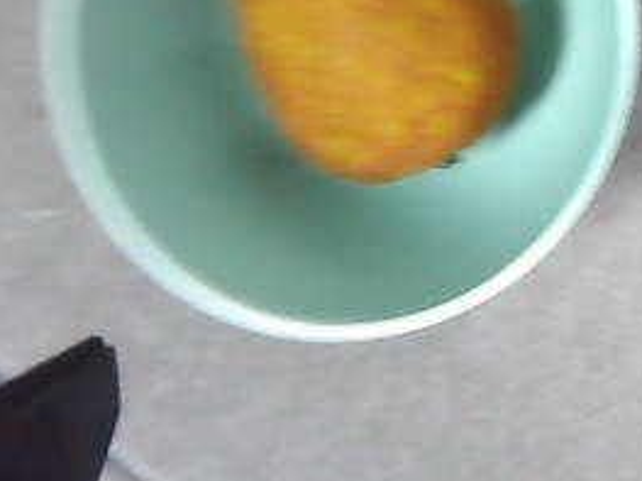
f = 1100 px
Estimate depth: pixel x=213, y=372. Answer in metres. Maybe 0.299 metres.
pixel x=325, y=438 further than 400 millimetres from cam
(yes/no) No
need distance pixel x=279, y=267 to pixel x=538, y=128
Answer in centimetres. approx 6.7 centimetres
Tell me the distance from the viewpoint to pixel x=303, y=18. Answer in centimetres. It's roughly 23.3 centimetres from the lens.
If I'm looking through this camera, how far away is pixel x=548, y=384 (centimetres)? Its depth is about 26.9 centimetres.
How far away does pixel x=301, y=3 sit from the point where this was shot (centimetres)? Around 23.3 centimetres.
